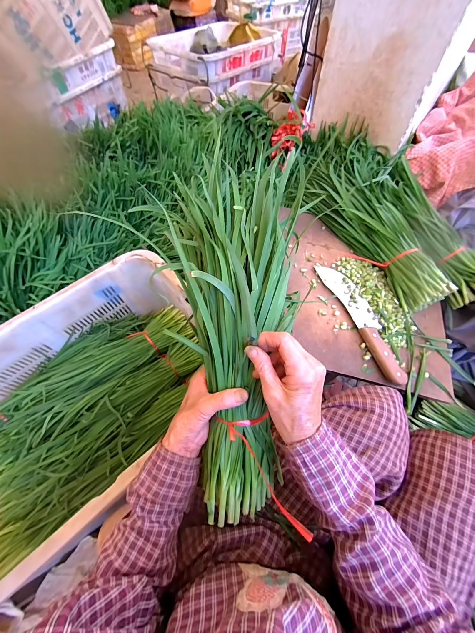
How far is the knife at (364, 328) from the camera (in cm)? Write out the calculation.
Edge pixels: (324, 266), (404, 386)
True size across the line of sight ≈ 30.8 cm
Size in pixels = √((404 - 324)² + (386 - 266)²) = 144 px
Focal length ≈ 240 px
Depth = focal length · true size / size in pixels = 240 · 30.8 / 144 = 51.3 cm
